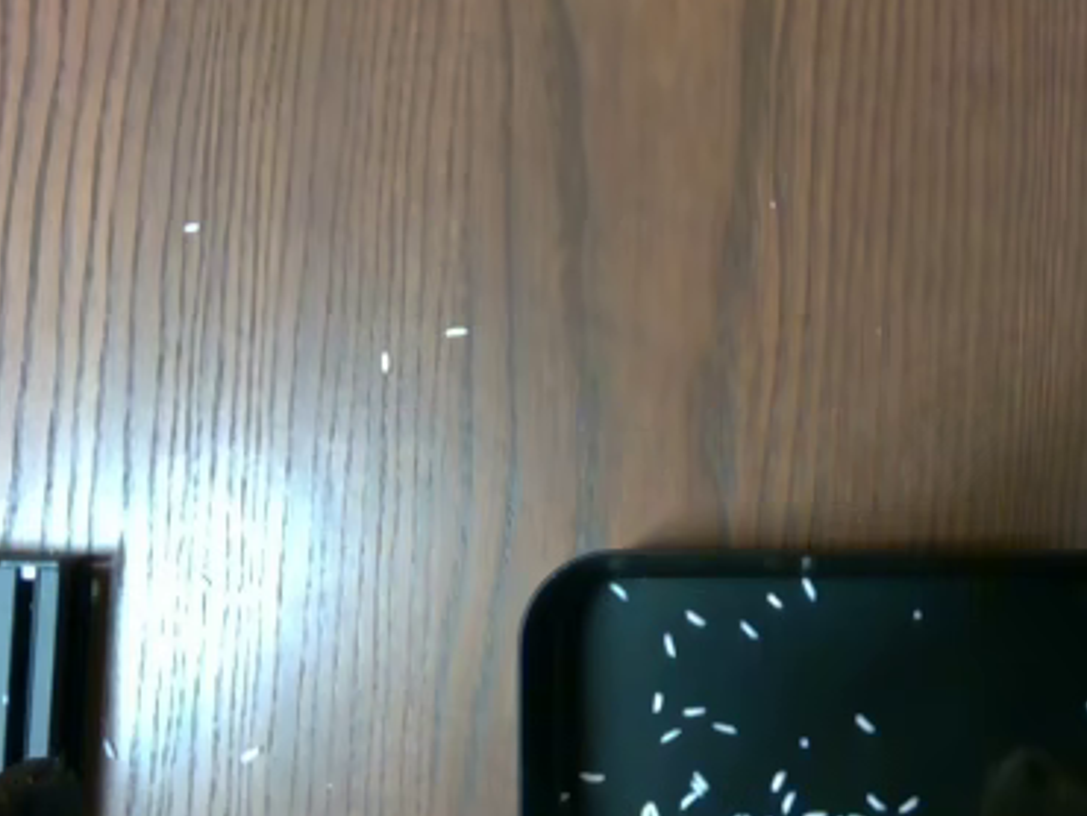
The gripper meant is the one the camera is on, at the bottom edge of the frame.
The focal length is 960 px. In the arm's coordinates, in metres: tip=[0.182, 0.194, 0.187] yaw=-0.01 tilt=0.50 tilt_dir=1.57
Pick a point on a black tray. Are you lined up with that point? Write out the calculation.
Black tray: pixel (970, 647)
Spot straight below the gripper: (533, 621)
Gap right in the image ~ 0.132 m
Gap up in the image ~ -0.010 m
Image right, in the arm's axes = (cos(yaw), sin(yaw)) = (cos(-0.01), sin(-0.01)) = (1.000, -0.010)
Image up, in the arm's axes = (-sin(yaw), cos(yaw)) = (0.010, 1.000)
Move = gap right * image right + gap up * image up = 0.132 * (1.000, -0.010) + (-0.010) * (0.010, 1.000) = (0.132, -0.011) m
Goal = tip + move = (0.182, 0.194) + (0.132, -0.011) = (0.314, 0.183) m
Distance to move = sqrt(0.132**2 + (-0.011)**2) = 0.132 m
Lined up (within 0.02 m)? 0.132 >= 0.02, so no
